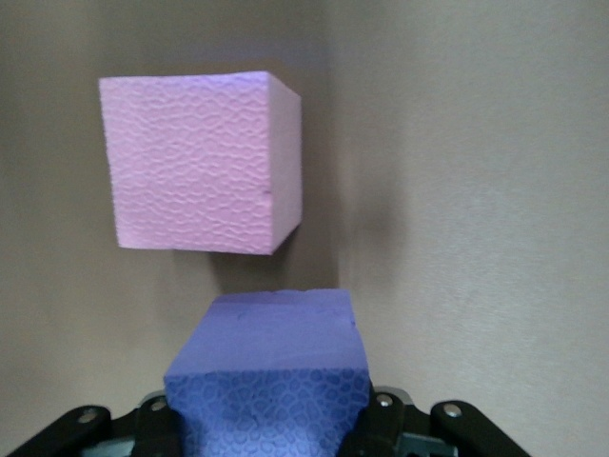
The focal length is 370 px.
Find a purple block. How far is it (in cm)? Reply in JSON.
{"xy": [269, 378], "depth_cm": 10.7}
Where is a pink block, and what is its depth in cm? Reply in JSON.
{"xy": [204, 148], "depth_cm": 12.4}
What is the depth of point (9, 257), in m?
0.227
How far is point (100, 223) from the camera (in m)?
0.210
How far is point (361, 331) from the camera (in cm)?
19.4
